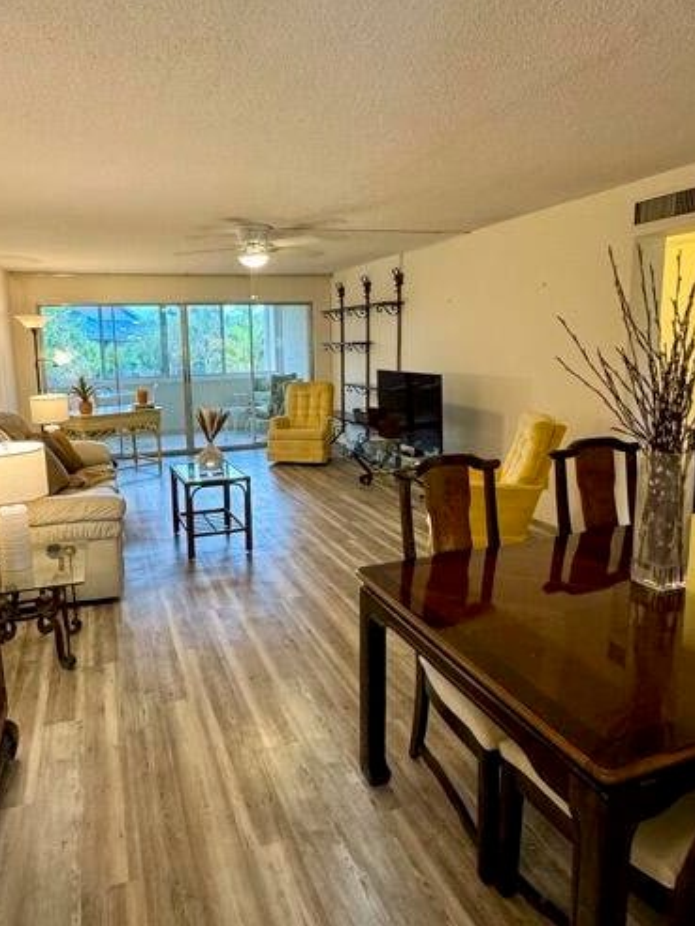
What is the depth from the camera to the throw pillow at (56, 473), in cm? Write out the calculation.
Edges: (48, 445), (54, 494)
Real span across the line of sight ≈ 38.4 cm
Apparent span = √((54 − 48)² + (494 − 445)²) = 49 px
Focal length ≈ 600 px
Depth = focal length × real span ÷ apparent span = 600 × 38.4 ÷ 49 = 470.2 cm
